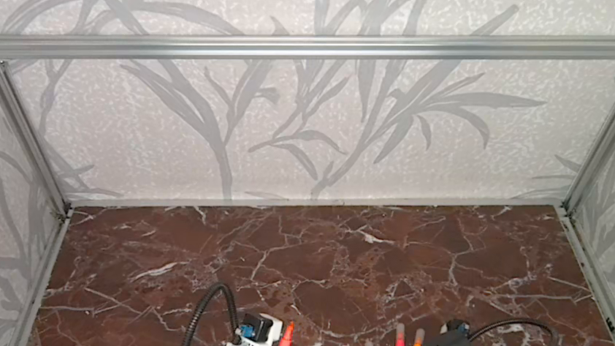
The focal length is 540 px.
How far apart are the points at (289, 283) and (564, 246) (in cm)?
60.3
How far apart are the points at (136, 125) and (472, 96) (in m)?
0.69
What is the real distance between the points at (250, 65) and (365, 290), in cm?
49.3
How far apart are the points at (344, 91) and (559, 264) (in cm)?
57.7
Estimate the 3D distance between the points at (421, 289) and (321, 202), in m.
0.33
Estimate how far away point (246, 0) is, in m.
0.92
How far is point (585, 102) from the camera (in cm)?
108.5
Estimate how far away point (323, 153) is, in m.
1.18
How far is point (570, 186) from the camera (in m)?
1.24
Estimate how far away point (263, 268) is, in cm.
112.6
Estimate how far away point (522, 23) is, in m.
0.96
